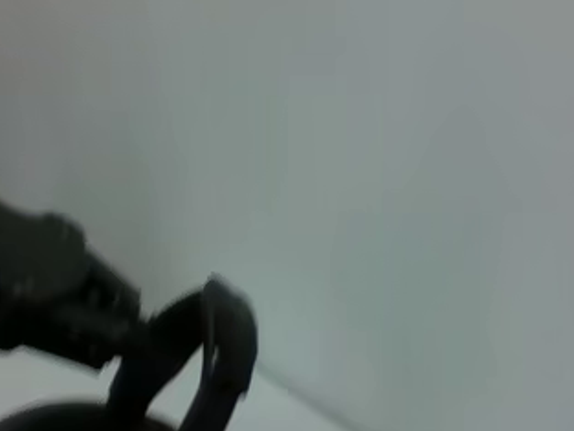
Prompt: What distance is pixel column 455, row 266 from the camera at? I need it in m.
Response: 0.568 m.

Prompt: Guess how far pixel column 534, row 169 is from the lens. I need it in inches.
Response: 20.4 in.

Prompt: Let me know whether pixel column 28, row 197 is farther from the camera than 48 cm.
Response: Yep.

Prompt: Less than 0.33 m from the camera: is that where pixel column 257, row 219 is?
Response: Nope.

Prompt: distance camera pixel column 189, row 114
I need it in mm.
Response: 781 mm.

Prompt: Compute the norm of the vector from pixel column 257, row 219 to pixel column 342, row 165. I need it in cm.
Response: 9.9 cm.

